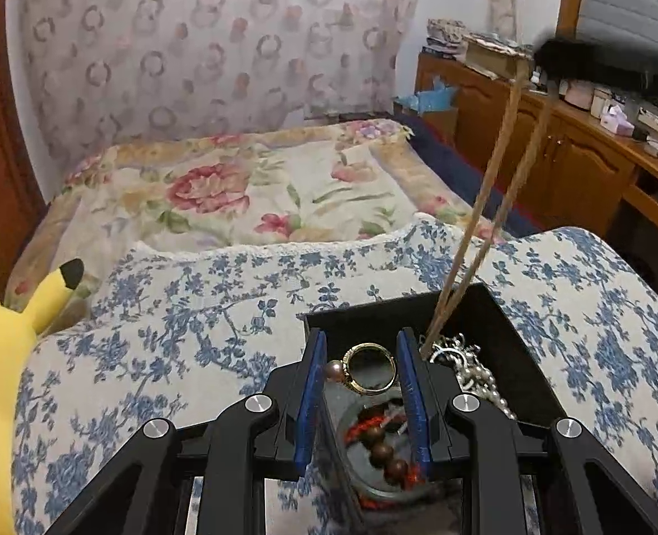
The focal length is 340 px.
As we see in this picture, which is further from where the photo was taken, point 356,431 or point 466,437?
point 356,431

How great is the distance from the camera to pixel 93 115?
1.437 metres

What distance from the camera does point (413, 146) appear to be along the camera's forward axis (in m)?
1.192

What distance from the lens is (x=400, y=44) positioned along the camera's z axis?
5.704 feet

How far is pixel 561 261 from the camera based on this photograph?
0.327 m

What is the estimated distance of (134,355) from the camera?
0.239 metres

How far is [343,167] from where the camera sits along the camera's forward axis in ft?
3.466

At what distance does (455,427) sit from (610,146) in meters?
1.406

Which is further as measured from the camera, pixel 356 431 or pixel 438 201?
pixel 438 201

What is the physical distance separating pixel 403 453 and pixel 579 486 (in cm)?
16.0

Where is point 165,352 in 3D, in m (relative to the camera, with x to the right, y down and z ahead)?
(-0.131, 0.067, 0.244)

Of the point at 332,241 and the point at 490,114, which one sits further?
the point at 490,114

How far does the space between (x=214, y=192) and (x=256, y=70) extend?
3.685 ft

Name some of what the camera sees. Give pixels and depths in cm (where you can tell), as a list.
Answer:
- blue-floral cushion (230,298)
- pearl strand (480,376)
- gold ring (372,367)
- black box (497,314): 21.0 cm

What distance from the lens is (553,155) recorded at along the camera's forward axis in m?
1.185

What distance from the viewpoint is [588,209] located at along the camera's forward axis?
3.545 feet

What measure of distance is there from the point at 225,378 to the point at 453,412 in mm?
194

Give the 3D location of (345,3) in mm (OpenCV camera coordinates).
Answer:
(52, -1469, 1495)
